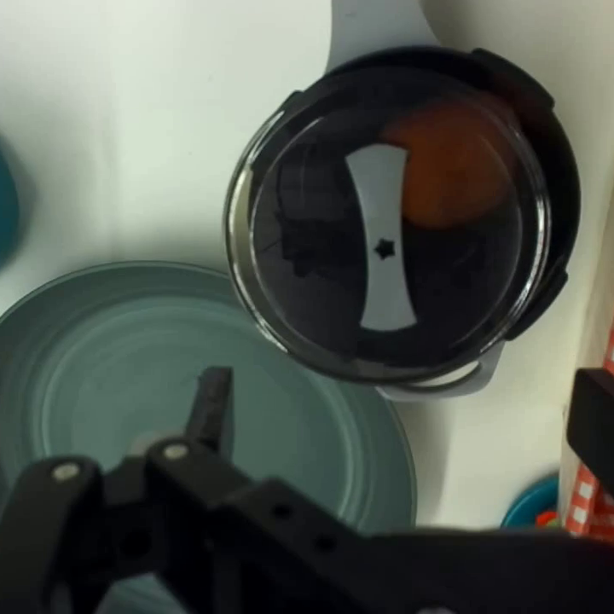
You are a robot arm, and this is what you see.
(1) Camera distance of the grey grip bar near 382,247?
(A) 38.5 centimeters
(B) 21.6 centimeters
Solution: B
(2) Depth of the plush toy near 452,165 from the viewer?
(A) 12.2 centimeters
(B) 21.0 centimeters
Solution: B
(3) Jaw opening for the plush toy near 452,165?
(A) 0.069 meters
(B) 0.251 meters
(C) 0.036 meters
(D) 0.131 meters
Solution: C
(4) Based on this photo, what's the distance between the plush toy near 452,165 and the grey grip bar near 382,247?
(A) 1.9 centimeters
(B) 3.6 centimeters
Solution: B
